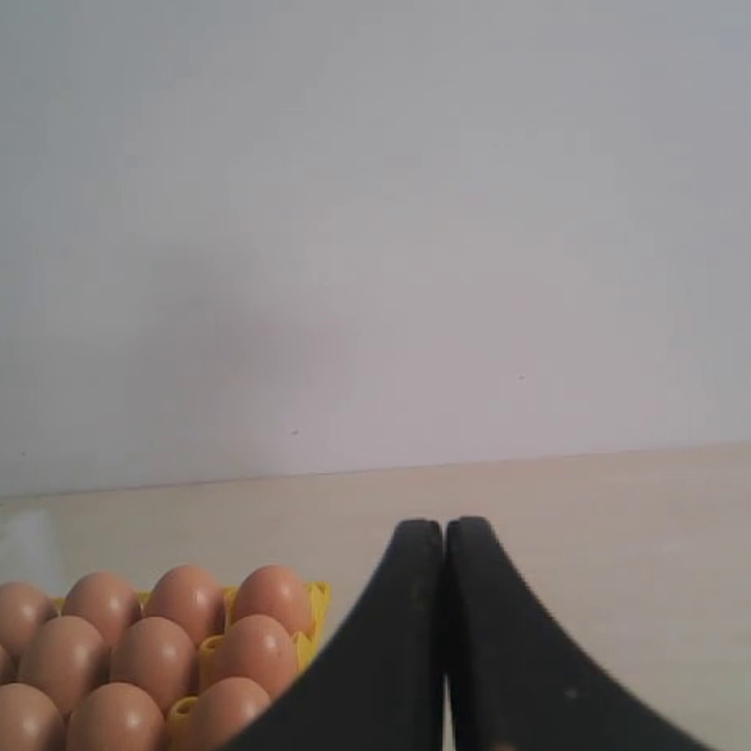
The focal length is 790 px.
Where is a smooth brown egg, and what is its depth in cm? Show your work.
Pixel: (117, 730)
Endpoints: (68, 729), (163, 729)
Apparent size = 163 − 68 = 95 px
Real size ≈ 4.0 cm
Depth = focal length × real size / apparent size = 790 × 4.0 / 95 = 33.3 cm
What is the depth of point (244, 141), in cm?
63.0
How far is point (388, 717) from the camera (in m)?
0.07
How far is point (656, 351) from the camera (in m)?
0.70
